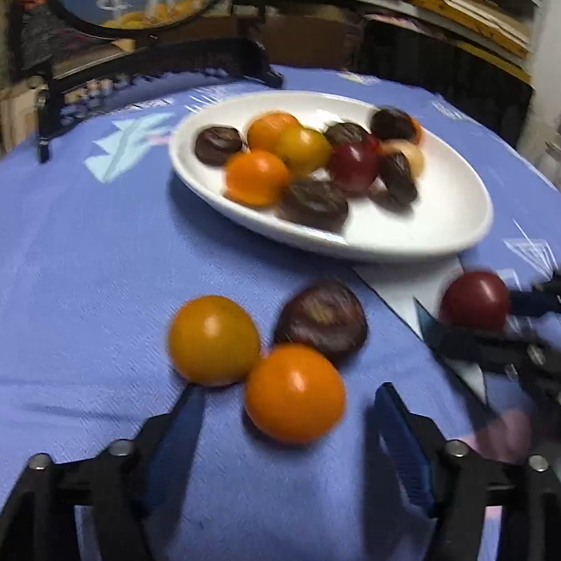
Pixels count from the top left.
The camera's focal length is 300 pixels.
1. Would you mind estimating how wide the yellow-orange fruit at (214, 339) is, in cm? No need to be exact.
The yellow-orange fruit at (214, 339): about 4 cm.
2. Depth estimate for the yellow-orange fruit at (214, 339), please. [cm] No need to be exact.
That's 10 cm.
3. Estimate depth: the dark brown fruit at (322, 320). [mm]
Roughly 125 mm.
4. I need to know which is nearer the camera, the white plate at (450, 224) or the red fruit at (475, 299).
The red fruit is nearer the lens.
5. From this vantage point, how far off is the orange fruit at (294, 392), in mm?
I'd say 97 mm.
